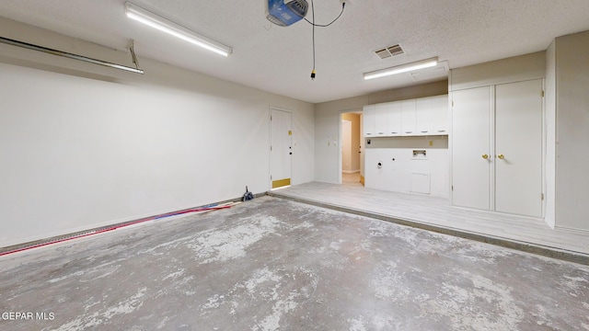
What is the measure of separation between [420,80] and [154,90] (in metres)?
5.49

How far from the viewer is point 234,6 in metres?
2.28

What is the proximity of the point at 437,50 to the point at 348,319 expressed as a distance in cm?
392

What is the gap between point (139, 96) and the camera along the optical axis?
3.49 meters

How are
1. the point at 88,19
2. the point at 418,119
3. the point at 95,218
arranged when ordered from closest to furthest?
1. the point at 88,19
2. the point at 95,218
3. the point at 418,119

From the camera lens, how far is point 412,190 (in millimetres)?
5234

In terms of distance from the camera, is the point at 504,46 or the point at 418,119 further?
the point at 418,119

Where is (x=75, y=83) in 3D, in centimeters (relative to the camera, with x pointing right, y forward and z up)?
(-310, 293, 116)

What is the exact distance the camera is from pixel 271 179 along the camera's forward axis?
18.9 ft

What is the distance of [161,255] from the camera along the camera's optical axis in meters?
2.46

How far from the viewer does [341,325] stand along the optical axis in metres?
1.46

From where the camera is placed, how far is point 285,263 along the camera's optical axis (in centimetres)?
227

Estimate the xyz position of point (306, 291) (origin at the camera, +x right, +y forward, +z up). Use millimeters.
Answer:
(101, 1826, -1106)

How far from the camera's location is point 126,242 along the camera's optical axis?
2.80 metres

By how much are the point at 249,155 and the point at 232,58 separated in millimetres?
2275

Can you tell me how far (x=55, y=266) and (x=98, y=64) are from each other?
272 centimetres

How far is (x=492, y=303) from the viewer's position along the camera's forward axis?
1670mm

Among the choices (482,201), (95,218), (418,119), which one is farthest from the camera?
(418,119)

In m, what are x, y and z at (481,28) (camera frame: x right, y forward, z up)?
(2.42, 2.68, 1.77)

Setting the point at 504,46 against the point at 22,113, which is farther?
the point at 504,46

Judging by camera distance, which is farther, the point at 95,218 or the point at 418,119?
the point at 418,119

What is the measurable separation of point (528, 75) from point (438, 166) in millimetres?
2172

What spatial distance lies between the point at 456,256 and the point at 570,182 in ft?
6.99
